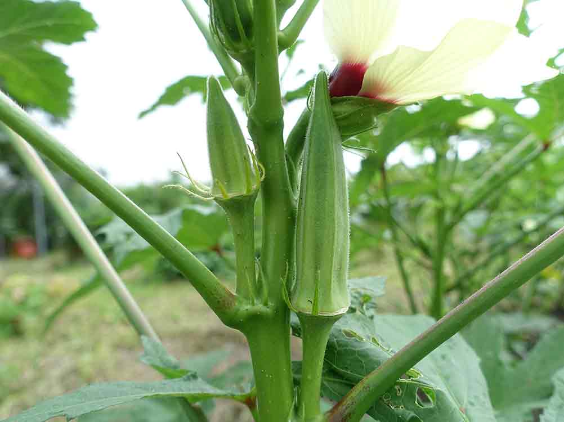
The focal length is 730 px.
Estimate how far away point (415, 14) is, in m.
0.265
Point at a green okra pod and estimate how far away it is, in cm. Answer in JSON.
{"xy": [321, 215], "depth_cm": 28.1}
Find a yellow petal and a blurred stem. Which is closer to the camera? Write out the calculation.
Yellow petal: pixel (435, 64), depth: about 26.4 cm
Blurred stem: pixel (81, 236), depth: about 37.1 cm
Compare the depths: 26.4 < 37.1
Closer: yellow petal
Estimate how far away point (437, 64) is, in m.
0.264
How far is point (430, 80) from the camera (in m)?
0.271
